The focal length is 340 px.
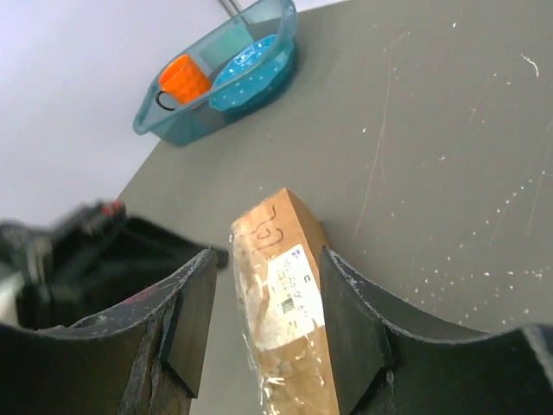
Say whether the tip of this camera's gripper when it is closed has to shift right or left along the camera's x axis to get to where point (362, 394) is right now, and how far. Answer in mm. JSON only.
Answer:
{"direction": "right", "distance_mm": 24}

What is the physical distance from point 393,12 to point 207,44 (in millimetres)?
384

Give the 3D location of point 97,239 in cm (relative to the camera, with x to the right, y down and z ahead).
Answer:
(-10.9, 1.7, 20.4)

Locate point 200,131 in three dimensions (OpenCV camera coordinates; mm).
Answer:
(-148, -152, 654)

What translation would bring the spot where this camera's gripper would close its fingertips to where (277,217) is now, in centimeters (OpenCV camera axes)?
(0.5, -1.3, 18.0)

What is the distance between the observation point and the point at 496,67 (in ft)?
1.205

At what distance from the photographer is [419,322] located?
7.4cm

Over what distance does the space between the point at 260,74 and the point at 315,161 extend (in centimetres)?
19.2

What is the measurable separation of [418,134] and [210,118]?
1.243ft

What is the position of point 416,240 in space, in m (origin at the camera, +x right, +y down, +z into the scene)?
(0.131, 0.028, 0.316)

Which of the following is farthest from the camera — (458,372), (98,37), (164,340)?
(98,37)

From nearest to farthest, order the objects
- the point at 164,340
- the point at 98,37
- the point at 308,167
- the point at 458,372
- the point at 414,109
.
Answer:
the point at 458,372, the point at 164,340, the point at 414,109, the point at 308,167, the point at 98,37

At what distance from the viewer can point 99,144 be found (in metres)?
0.741

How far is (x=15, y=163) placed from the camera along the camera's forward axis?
2.146 ft

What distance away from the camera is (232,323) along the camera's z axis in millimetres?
384

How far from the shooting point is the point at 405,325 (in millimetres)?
73

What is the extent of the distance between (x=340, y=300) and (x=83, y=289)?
0.443 ft

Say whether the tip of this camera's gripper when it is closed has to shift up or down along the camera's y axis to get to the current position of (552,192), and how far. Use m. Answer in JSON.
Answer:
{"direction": "up", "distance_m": 0.035}

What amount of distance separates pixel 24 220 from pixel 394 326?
81.9 centimetres

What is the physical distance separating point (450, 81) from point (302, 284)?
0.304 meters

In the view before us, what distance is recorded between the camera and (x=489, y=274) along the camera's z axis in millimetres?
267

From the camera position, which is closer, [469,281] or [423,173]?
[469,281]

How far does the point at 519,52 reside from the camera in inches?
14.24

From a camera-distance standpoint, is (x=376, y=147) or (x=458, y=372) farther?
(x=376, y=147)

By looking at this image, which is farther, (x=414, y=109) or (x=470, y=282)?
(x=414, y=109)

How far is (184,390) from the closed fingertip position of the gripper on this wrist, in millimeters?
66

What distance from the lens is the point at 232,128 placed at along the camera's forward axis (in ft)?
2.045
